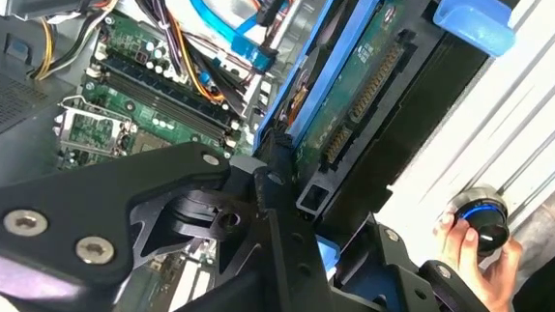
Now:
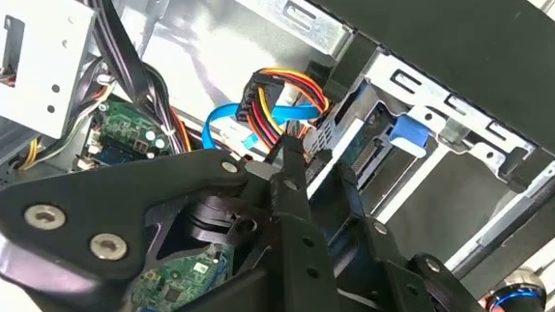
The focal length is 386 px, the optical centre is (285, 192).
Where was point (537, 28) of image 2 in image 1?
out of view
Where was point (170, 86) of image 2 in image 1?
[167, 4]
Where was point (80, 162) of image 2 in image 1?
[88, 70]
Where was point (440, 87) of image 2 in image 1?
out of view
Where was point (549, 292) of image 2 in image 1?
[511, 212]
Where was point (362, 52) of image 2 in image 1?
out of view
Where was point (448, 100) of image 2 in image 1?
out of view
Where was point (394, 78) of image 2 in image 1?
out of view
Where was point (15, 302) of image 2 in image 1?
on the gripper
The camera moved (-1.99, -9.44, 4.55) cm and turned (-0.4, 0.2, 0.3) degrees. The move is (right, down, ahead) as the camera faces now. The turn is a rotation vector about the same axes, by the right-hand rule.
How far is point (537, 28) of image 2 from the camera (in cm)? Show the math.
Same point in image 1: out of view, so can't triangulate
Depth by eye: about 13.0 cm
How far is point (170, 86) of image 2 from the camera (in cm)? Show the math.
Same point in image 1: (167, 4)
Lens distortion: small
Without the rotation = (167, 4) rotated by (0.4, -0.2, -0.3) degrees = (164, 1)
Disparity in y = 1 - 86 = -85 px
Pixels from centre = 1 - 192 = -191 px
Depth = (focal length * move down - pixels from centre * move ahead) / disparity = (386 * (-9.44) - (-191) * 4.55) / (-85) = (-3643.84 - (-869.05)) / (-85) = -2774.79 / (-85) = 32.6 cm
